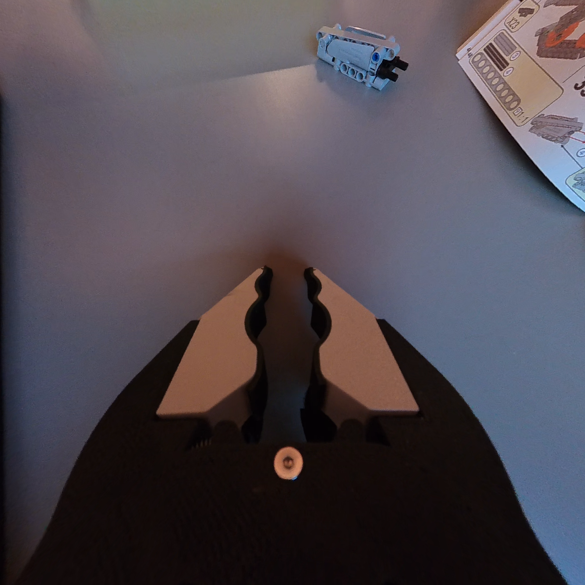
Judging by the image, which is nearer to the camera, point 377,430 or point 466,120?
point 377,430

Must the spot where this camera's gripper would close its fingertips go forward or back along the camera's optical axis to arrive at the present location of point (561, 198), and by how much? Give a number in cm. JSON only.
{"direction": "forward", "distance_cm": 2.5}

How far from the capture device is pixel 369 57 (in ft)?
0.63

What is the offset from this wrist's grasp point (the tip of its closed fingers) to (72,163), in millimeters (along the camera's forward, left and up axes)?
(22, 156, 79)

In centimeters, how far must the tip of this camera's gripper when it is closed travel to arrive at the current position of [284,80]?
17.3

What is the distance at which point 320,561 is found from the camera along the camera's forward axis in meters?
0.04

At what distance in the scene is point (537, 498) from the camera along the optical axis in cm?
12.4

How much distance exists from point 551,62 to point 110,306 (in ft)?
1.09

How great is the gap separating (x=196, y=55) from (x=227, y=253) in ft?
0.63

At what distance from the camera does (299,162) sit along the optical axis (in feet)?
0.60

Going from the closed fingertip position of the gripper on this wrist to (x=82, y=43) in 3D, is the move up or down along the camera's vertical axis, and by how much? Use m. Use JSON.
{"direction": "up", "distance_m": 0.201}

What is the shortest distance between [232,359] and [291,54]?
0.27m

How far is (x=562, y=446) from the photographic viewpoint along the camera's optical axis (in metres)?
0.13

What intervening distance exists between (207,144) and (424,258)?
6.97 inches

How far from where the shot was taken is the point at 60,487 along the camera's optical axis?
119 millimetres

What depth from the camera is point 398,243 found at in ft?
0.54

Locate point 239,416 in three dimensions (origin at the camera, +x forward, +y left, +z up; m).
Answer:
(0.071, 0.015, -0.036)

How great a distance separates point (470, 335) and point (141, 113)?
0.28 metres

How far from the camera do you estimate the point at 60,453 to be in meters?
0.12

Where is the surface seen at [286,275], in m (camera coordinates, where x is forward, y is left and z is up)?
(0.156, 0.004, 0.011)

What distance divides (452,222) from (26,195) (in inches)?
11.50

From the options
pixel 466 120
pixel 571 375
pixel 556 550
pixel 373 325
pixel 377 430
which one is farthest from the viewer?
pixel 466 120

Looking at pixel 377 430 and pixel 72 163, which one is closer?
pixel 377 430

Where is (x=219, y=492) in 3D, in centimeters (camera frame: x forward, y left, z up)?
(4.6, 1.4, -3.8)

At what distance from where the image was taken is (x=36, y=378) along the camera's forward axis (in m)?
0.13

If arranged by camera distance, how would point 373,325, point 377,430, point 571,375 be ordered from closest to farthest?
point 377,430 → point 373,325 → point 571,375
